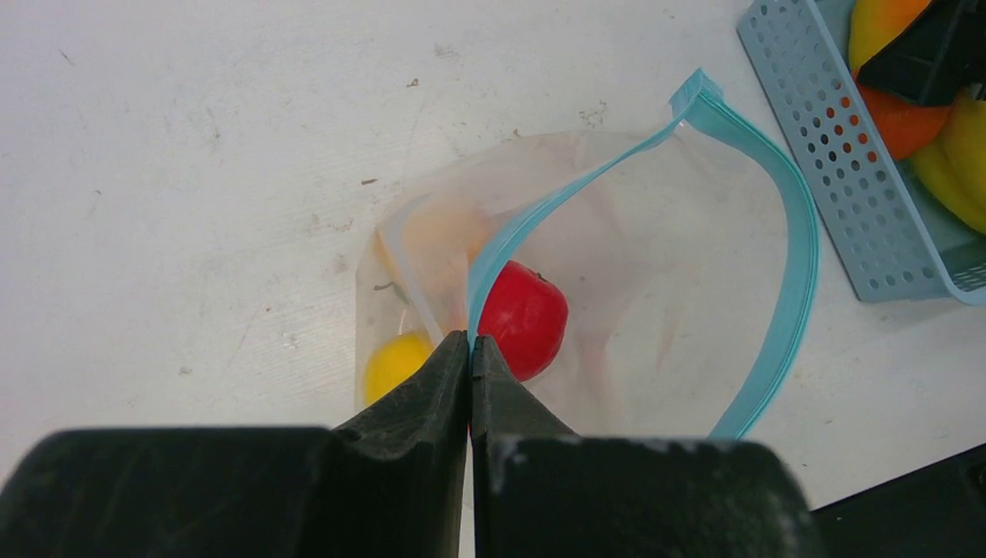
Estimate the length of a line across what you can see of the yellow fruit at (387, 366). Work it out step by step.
True size ≈ 5.3 cm
Edge pixels: (364, 384), (427, 337)
Apparent size = √((427 - 364)² + (384 - 337)²) = 79 px
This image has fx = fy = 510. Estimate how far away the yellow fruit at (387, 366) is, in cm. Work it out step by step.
Depth = focal length × true size / apparent size = 510 × 5.3 / 79 = 34.2 cm
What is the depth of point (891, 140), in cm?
37.5
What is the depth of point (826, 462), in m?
0.39
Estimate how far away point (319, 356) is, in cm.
37.1
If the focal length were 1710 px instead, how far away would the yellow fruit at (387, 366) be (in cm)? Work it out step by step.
Depth = focal length × true size / apparent size = 1710 × 5.3 / 79 = 114.7 cm
